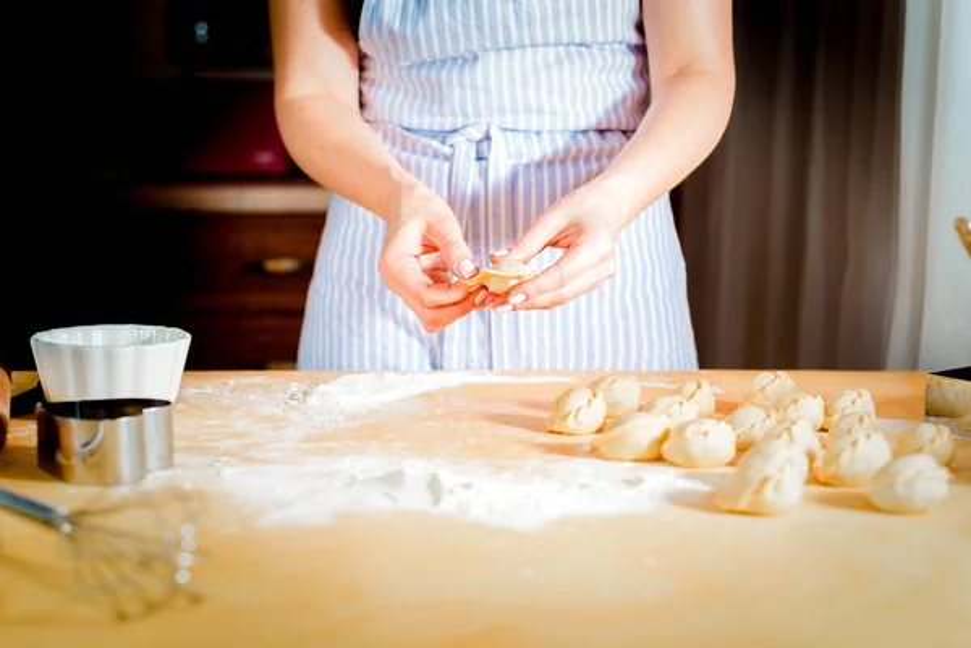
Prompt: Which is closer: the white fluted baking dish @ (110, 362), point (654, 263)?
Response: The white fluted baking dish @ (110, 362)

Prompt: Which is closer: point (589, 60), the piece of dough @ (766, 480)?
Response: The piece of dough @ (766, 480)

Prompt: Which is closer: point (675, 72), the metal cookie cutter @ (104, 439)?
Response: The metal cookie cutter @ (104, 439)

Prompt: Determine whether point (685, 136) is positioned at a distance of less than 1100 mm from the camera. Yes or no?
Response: No

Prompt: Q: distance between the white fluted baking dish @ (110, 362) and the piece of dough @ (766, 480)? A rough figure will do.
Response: 0.44 m

